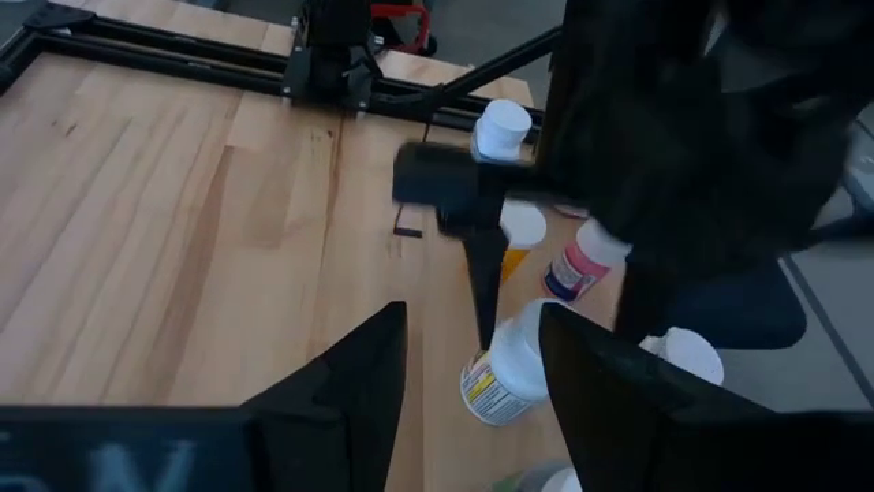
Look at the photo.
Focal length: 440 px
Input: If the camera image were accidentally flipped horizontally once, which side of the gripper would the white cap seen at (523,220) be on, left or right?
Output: left
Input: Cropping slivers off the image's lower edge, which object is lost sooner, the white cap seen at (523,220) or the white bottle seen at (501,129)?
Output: the white cap
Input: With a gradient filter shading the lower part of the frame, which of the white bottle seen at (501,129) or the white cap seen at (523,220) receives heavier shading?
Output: the white cap
